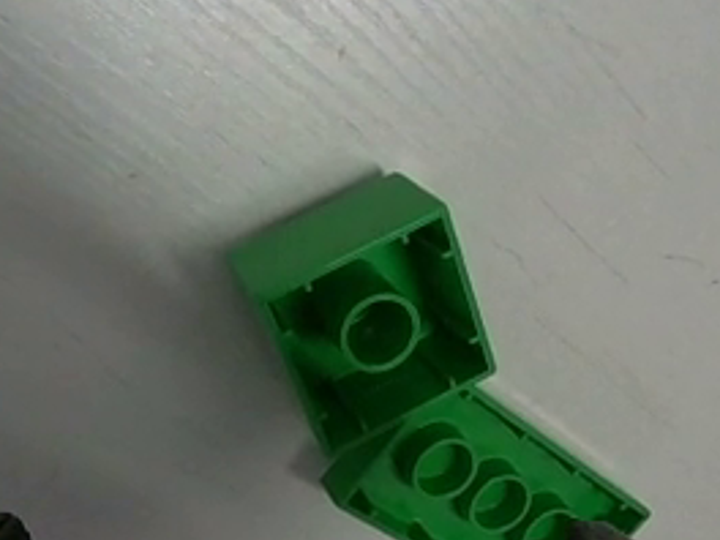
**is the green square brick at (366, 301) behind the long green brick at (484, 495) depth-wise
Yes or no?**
No.

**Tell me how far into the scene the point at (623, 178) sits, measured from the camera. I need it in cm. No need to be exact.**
~20 cm.

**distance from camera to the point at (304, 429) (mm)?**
~192 mm.

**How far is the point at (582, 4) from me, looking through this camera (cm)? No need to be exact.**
~18 cm.

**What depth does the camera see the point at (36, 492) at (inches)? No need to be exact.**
~7 in.

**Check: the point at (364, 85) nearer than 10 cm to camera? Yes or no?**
No.

